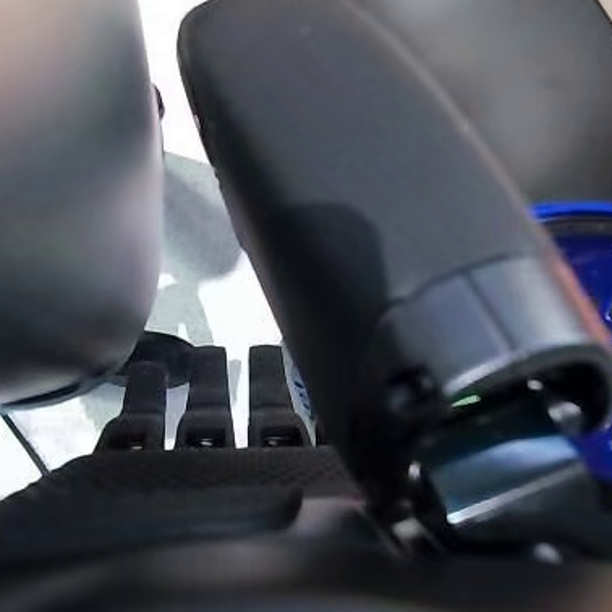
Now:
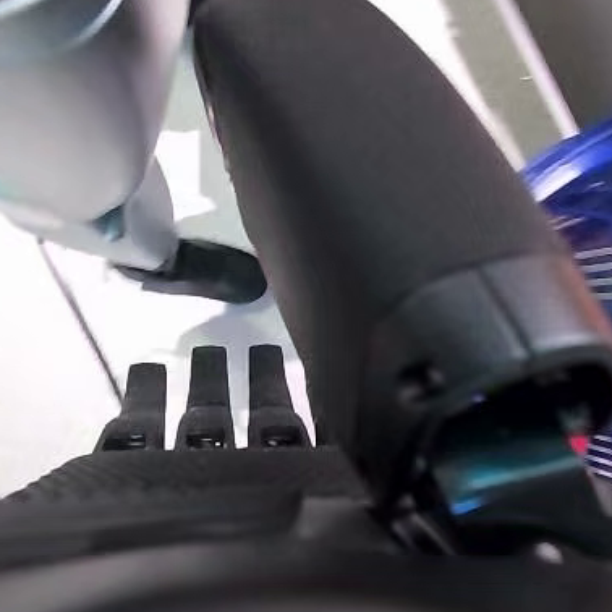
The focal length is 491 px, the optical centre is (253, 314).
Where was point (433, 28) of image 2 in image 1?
hidden
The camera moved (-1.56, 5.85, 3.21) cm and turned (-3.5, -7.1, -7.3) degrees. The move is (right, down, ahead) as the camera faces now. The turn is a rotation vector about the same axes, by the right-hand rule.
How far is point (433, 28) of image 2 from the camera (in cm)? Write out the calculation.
In image 1: hidden, so can't triangulate
Depth by eye ≈ 44.9 cm
